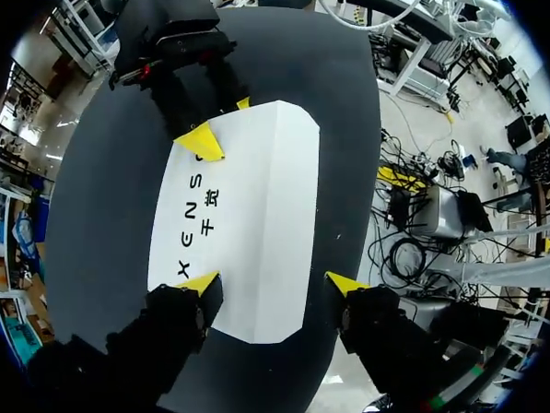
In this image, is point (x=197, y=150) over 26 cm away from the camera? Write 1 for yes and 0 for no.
0
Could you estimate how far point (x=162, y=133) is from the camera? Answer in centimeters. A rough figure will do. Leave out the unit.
25
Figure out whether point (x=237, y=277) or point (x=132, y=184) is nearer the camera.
point (x=237, y=277)
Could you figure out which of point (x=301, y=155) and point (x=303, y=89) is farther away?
point (x=303, y=89)
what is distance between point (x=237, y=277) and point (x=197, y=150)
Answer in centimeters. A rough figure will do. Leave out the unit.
10
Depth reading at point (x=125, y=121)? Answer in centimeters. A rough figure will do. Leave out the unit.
26
